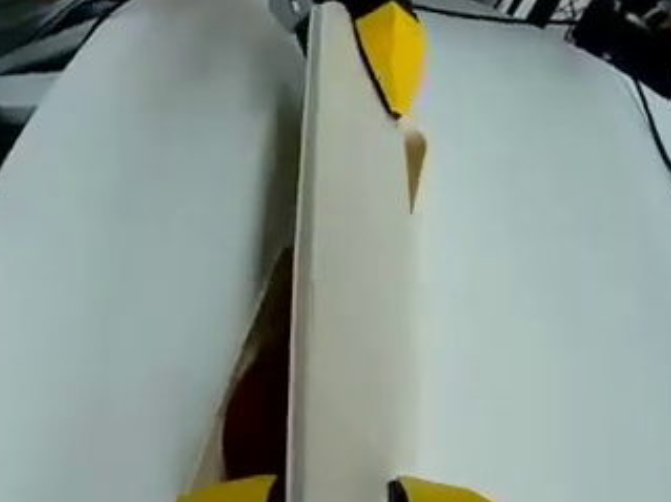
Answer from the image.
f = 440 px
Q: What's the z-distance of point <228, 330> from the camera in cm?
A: Around 17.7 cm
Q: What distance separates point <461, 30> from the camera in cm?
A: Around 39.9 cm
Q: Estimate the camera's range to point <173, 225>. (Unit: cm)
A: Around 19.8 cm
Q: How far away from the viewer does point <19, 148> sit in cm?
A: Around 20.0 cm
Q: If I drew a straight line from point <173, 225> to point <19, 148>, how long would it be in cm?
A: Around 11.3 cm
